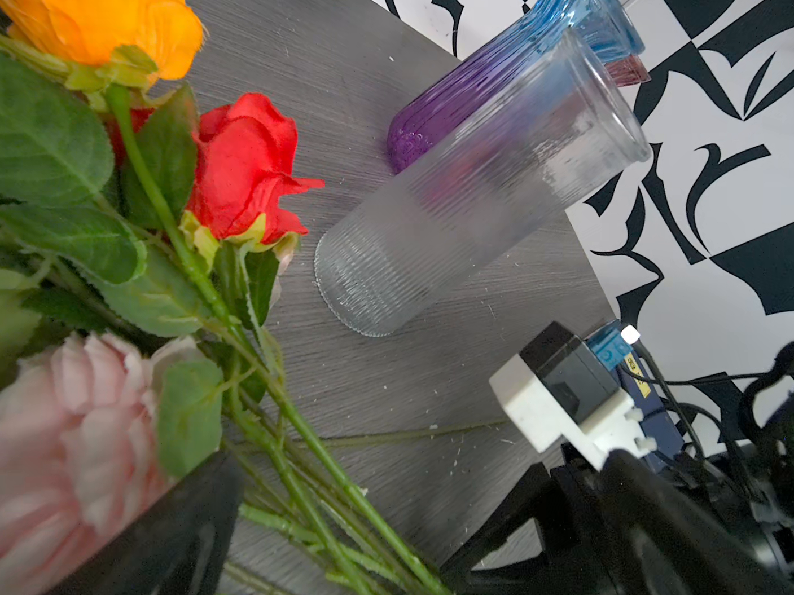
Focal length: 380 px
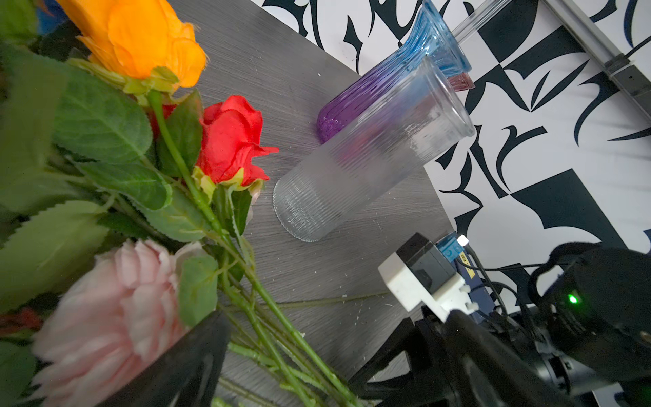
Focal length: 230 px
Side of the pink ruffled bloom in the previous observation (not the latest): left.
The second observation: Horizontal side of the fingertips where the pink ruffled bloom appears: left
